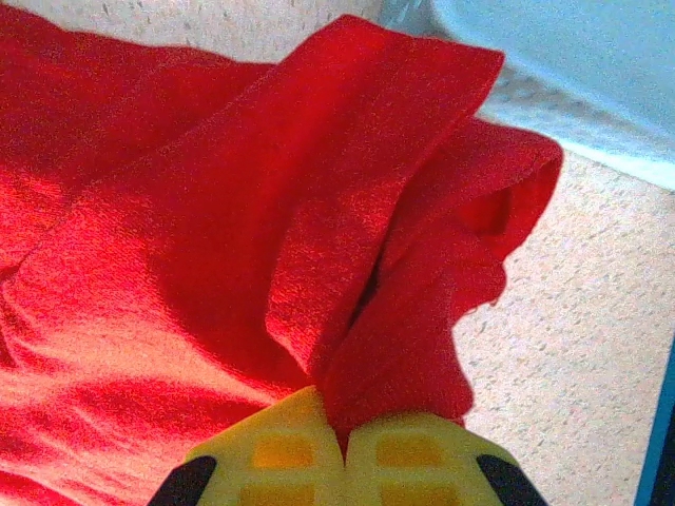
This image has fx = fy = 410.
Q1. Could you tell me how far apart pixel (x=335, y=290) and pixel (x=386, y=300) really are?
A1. 0.5 inches

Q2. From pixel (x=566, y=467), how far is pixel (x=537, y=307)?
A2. 5.8 inches

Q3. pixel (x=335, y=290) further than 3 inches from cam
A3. yes

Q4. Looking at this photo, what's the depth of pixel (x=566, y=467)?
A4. 12.9 inches

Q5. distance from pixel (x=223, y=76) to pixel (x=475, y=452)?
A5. 6.0 inches

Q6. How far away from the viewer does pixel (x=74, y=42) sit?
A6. 6.7 inches

